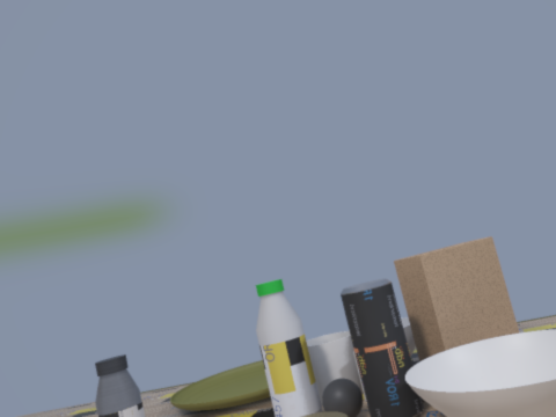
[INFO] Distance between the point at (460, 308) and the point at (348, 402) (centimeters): 15.7 centimeters
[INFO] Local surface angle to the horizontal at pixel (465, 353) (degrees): 60°
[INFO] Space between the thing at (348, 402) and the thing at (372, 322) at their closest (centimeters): 1.0 centimeters
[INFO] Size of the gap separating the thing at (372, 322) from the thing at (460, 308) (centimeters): 4.2 centimeters
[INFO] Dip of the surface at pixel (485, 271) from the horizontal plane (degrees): 90°
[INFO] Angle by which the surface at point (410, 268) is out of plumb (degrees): 0°
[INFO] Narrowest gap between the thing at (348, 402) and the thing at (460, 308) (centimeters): 7.7 centimeters
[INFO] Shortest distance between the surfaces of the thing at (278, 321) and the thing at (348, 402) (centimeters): 0.7 centimeters
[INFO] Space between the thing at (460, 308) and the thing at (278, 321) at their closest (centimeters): 11.7 centimeters
